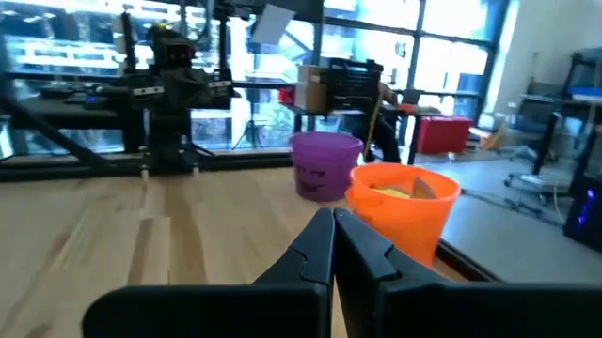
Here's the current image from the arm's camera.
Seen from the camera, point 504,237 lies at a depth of 7.5 feet.
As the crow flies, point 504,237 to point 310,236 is 8.9 feet.
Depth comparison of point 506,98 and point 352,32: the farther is point 506,98.
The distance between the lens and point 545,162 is 12.2 feet.
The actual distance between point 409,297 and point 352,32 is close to 14.1 feet.
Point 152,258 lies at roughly 1.3 feet from the camera.
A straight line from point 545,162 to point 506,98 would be 4.9 feet long.
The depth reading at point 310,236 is 0.3 feet.
